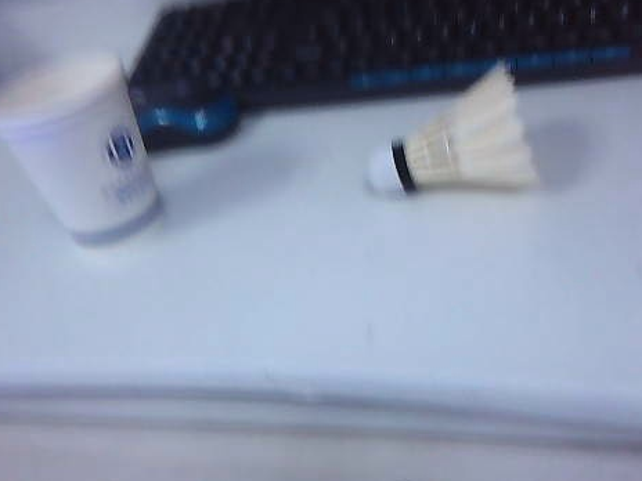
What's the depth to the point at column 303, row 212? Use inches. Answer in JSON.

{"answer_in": 14.1}

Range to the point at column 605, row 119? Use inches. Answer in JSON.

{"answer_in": 14.4}

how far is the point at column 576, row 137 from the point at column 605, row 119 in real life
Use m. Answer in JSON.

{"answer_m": 0.025}

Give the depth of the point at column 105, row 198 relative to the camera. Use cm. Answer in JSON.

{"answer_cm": 34.1}

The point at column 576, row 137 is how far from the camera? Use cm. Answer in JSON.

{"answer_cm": 35.6}

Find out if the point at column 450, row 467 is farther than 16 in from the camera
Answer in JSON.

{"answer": false}

